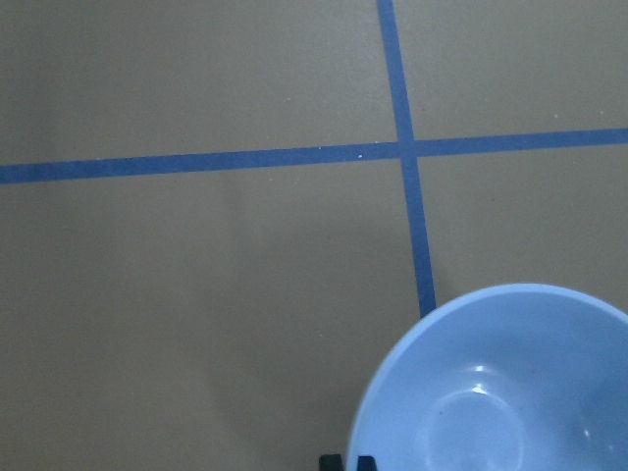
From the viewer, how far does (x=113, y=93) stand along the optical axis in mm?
271

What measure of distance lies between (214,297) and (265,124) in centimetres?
10.4

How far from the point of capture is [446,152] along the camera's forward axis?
0.960ft

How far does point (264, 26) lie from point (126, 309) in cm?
18.2

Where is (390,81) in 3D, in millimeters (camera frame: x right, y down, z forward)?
(21, -94, 294)

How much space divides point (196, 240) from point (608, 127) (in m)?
0.266

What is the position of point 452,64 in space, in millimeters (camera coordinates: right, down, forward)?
(61, -108, 302)

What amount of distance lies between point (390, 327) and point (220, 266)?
0.101 metres

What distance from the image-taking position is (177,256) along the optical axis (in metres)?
0.262

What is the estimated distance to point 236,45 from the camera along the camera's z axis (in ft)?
0.934

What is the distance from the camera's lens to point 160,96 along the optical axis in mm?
274

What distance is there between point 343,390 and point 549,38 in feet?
0.846

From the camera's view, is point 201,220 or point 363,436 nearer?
point 363,436

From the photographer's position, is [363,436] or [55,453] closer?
[363,436]

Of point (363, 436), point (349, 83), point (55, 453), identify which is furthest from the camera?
point (349, 83)

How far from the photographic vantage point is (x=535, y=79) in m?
0.308

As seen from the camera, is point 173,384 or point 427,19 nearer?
point 173,384

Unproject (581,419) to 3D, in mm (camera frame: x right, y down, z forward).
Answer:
(98, 80, 208)

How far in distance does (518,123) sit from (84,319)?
0.275 m

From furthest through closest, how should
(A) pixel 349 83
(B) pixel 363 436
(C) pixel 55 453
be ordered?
(A) pixel 349 83 > (C) pixel 55 453 > (B) pixel 363 436

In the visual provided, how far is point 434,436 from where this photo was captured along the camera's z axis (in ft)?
0.697

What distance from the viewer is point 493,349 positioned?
0.206m

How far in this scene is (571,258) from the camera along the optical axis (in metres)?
0.293
